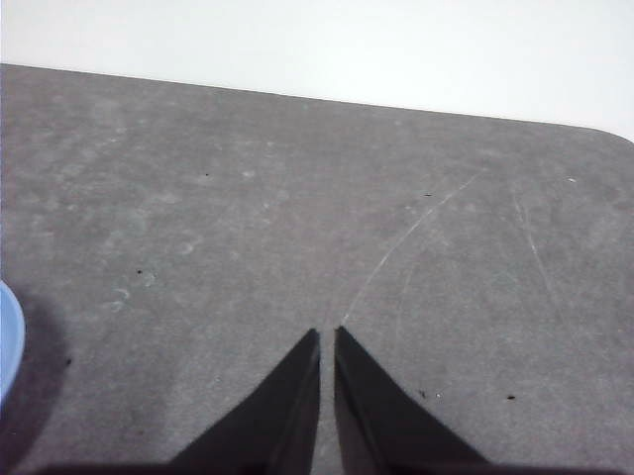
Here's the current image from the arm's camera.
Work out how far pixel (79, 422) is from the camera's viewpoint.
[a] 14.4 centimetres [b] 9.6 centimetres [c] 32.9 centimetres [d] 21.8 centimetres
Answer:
d
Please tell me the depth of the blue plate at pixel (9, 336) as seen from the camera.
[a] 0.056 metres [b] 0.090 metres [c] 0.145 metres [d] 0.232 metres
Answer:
d
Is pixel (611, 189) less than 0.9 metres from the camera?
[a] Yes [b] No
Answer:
a
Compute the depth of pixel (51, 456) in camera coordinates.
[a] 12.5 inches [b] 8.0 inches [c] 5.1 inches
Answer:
b
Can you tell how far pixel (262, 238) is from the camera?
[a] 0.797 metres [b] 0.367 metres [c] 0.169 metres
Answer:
b
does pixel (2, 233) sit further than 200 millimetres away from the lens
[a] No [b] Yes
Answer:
b
